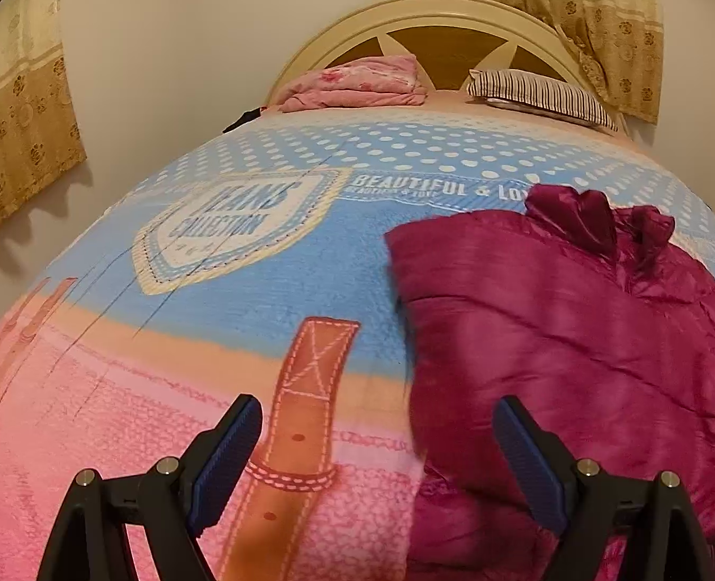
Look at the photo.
From where the picture was taken, the spot at pixel (467,491) is about 12.9 cm away.
Seen from the camera, of the spot at pixel (485,179) and the spot at pixel (274,276) the further one is the spot at pixel (485,179).
Weighing the spot at pixel (170,270) against the spot at pixel (557,230) for camera distance, the nearer is the spot at pixel (557,230).
In camera coordinates, the spot at pixel (414,257) has a depth of 25.9 cm.
Looking through the camera, the spot at pixel (378,92) is about 100.4 cm away.
